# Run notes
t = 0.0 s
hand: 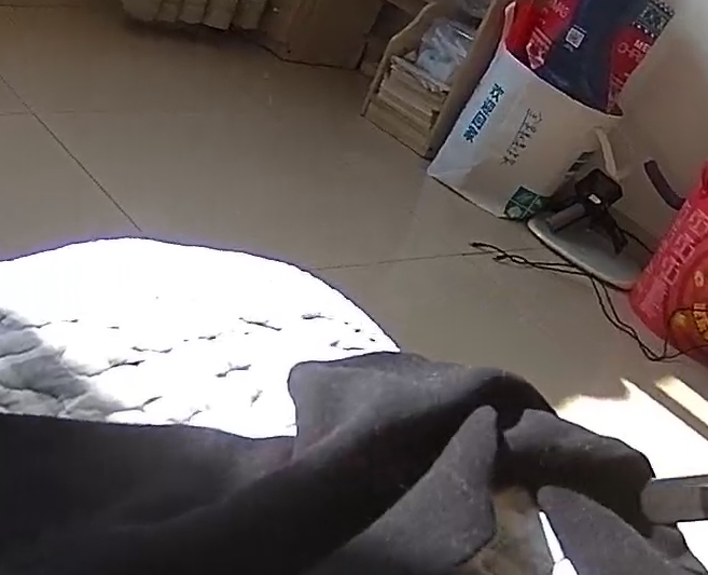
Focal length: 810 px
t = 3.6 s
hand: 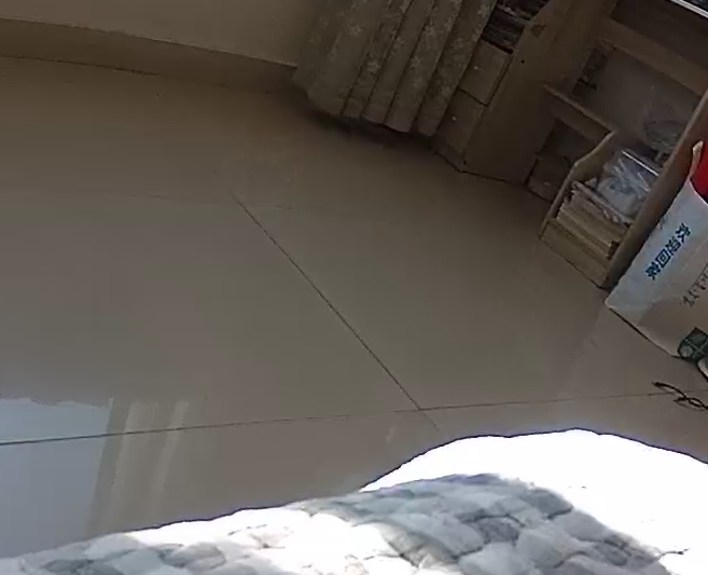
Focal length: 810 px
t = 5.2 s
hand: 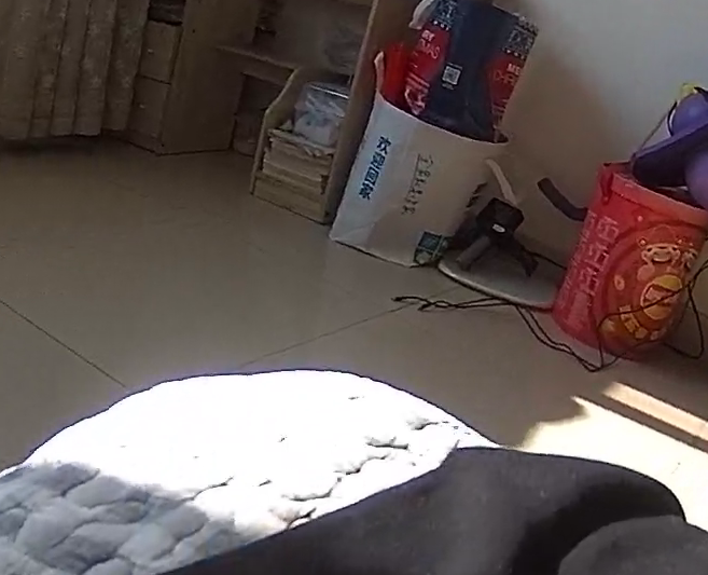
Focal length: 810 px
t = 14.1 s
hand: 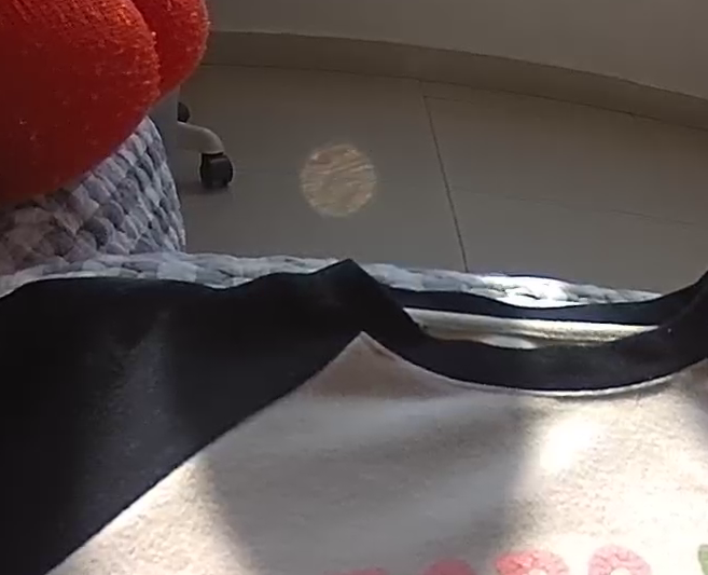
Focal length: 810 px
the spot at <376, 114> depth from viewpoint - 176.1cm
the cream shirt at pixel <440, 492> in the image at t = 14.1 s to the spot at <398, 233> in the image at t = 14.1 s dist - 107.1cm
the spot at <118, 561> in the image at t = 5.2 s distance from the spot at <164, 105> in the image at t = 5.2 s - 203.5cm
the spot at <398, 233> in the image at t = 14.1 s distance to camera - 126.9cm
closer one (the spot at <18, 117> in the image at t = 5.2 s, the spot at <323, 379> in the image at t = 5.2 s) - the spot at <323, 379> in the image at t = 5.2 s
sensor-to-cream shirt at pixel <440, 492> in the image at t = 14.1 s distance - 20.9cm
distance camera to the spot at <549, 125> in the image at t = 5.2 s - 176.7cm
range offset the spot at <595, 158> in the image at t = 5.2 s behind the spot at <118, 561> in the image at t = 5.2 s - 151.7cm
